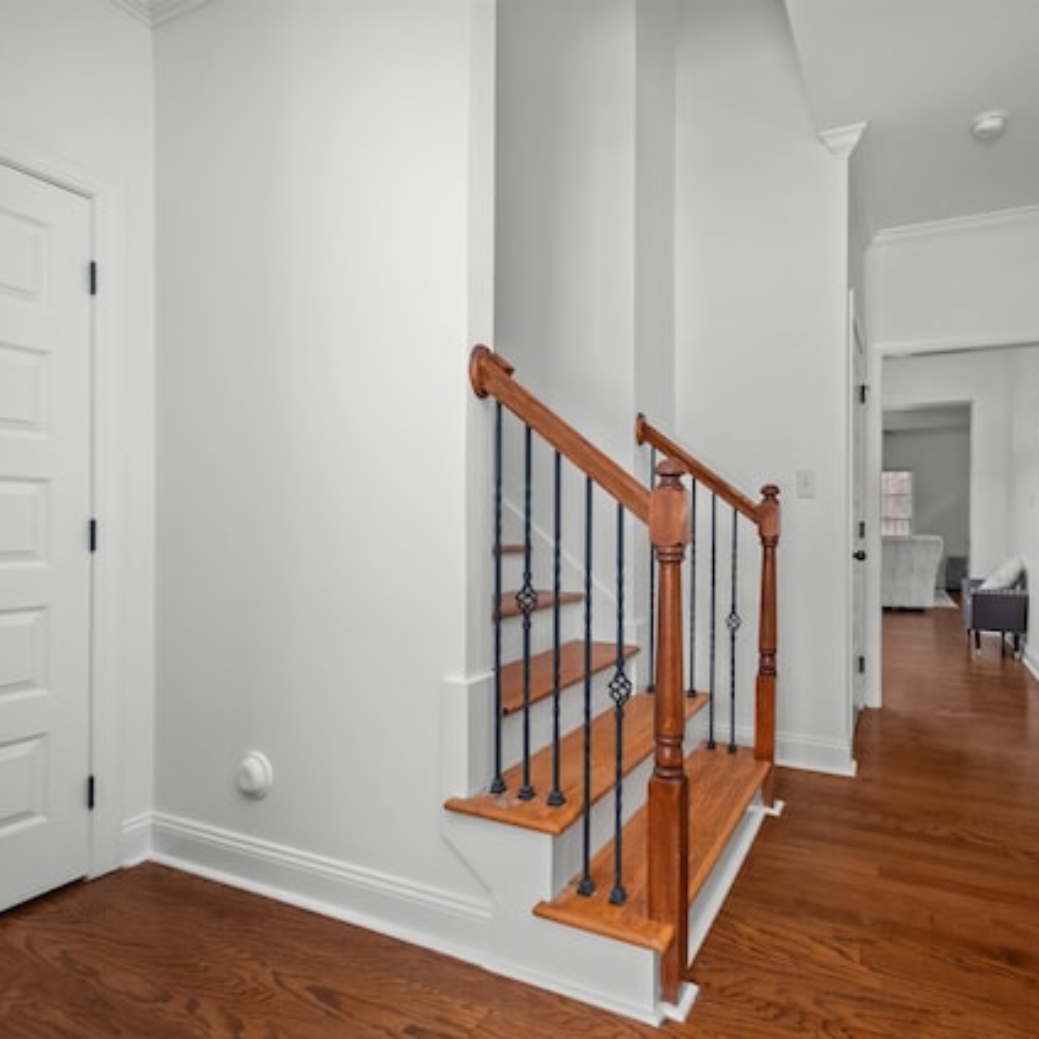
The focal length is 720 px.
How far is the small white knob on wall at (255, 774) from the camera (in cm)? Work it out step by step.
Opposite edges: (254, 750), (254, 799)
Real size ≈ 13.1 cm
Apparent size = 799 − 750 = 49 px
Depth = focal length × real size ÷ apparent size = 720 × 13.1 ÷ 49 = 192.5 cm
